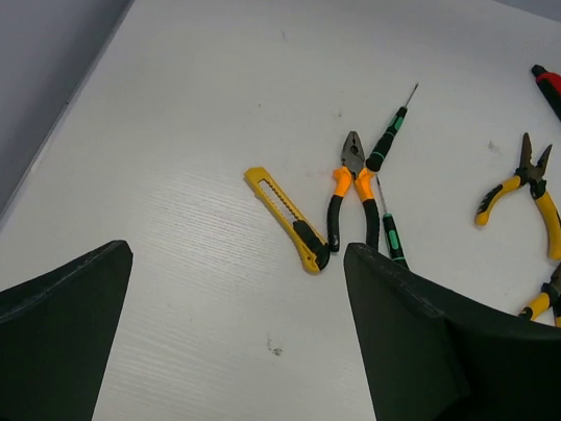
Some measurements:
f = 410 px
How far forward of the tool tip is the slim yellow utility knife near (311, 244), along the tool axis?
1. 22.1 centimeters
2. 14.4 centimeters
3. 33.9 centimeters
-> 2
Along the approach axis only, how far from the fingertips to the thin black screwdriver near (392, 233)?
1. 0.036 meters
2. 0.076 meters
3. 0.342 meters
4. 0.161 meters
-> 4
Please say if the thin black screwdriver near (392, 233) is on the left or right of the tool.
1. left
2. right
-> 2
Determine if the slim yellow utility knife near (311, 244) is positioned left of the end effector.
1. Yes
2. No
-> 2
